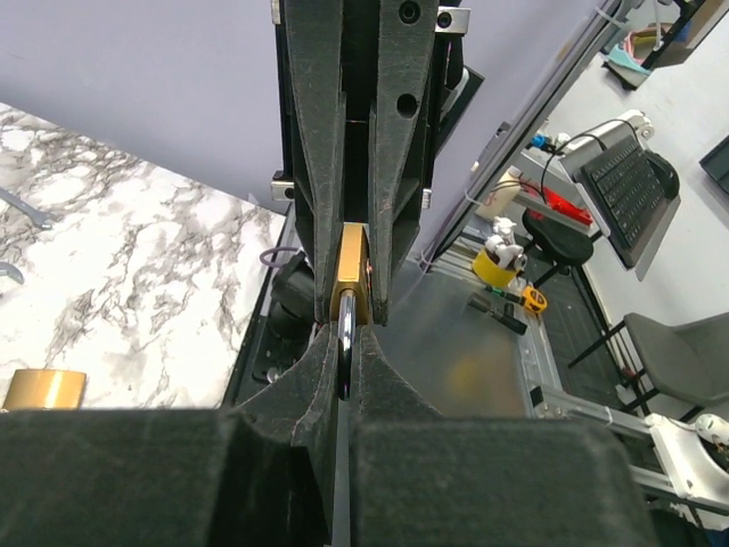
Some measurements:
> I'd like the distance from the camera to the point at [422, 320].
0.820 metres.
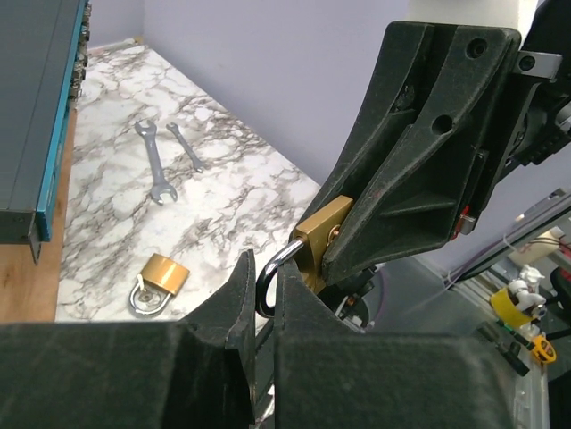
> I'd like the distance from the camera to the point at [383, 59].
0.167 metres.
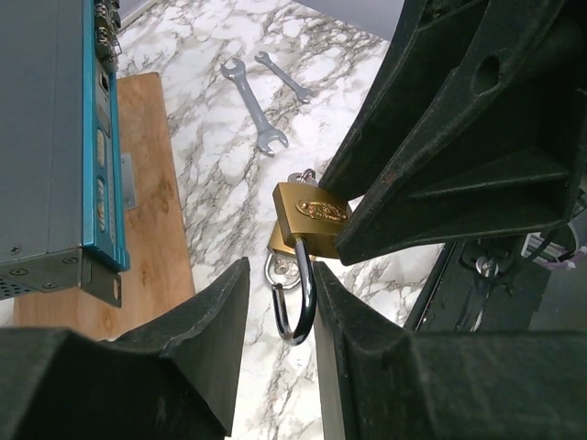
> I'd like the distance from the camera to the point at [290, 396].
0.420 metres.
